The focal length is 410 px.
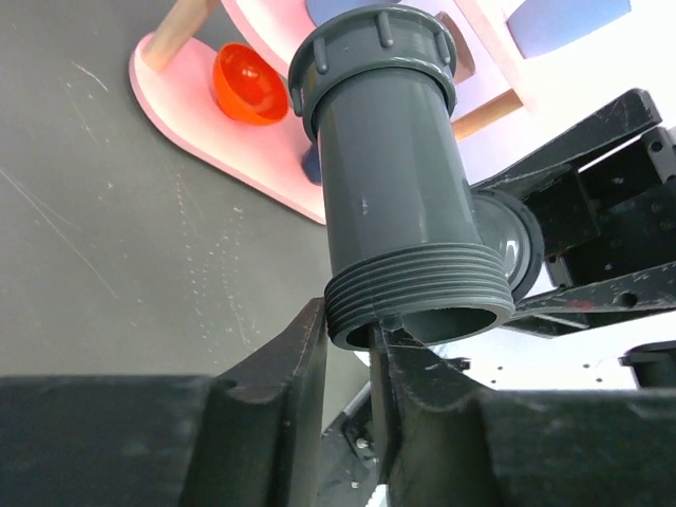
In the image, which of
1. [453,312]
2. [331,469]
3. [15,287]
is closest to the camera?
[453,312]

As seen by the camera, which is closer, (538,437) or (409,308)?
(538,437)

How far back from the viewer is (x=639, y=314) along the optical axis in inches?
8.30

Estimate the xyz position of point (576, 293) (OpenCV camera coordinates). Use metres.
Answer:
(0.118, 0.020, 0.207)

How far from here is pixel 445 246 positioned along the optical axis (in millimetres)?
115

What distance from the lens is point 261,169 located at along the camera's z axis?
0.57 meters

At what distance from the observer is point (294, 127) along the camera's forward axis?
66.6 centimetres

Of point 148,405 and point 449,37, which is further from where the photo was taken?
point 449,37

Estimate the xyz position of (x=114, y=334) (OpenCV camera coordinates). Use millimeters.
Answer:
(-215, 75, 385)

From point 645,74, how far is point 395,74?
63.1 centimetres

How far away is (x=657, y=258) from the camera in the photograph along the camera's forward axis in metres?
0.21

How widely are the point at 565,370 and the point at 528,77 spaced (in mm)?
353

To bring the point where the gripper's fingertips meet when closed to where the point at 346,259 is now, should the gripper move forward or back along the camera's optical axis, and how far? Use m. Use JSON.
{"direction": "back", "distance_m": 0.021}

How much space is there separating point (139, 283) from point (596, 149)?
1.336 ft

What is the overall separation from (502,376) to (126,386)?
0.56 meters

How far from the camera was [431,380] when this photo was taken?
0.08m

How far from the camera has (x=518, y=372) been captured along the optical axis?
52.7 cm

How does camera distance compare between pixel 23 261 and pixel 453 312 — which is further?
pixel 23 261

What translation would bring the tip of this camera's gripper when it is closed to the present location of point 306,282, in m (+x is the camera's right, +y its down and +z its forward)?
(-0.055, 0.023, 0.461)

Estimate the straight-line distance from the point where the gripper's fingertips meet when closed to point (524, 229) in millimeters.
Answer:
113

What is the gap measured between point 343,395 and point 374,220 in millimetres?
511

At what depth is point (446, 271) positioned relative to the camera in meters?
0.11

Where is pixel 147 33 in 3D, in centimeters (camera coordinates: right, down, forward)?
(-25.8, -29.0, 53.6)

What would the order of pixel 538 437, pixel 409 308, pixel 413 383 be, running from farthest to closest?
1. pixel 409 308
2. pixel 413 383
3. pixel 538 437

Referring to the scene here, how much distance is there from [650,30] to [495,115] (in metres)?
0.24

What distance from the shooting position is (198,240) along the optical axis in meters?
0.49

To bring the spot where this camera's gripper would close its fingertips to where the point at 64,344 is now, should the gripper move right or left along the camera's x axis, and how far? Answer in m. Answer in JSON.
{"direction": "left", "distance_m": 0.241}
